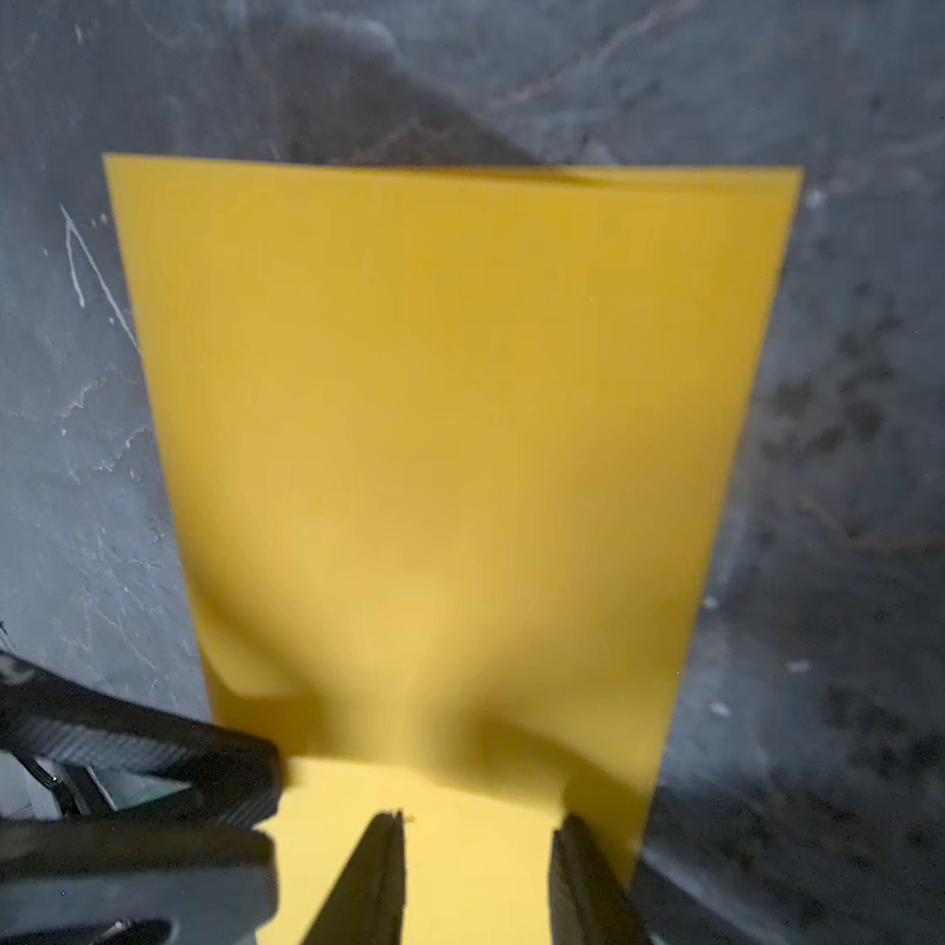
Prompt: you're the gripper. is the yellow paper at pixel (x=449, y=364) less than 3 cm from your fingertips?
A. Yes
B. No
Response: B

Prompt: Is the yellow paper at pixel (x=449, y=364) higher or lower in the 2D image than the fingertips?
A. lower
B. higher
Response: B

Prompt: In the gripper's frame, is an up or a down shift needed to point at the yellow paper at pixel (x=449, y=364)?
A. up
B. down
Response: A

